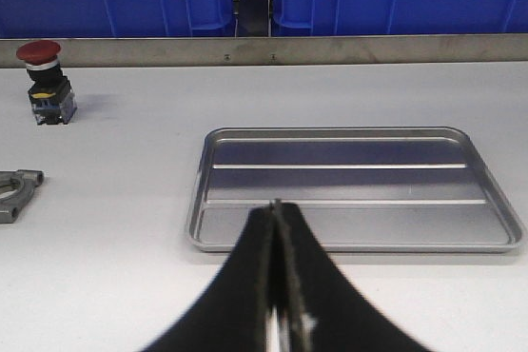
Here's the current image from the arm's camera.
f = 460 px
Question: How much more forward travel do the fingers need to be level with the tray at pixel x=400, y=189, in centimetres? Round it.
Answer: Approx. 22 cm.

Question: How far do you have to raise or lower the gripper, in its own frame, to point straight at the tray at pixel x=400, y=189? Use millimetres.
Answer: Down: 113 mm.

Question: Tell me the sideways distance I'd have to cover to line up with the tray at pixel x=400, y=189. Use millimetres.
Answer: Right: 103 mm.

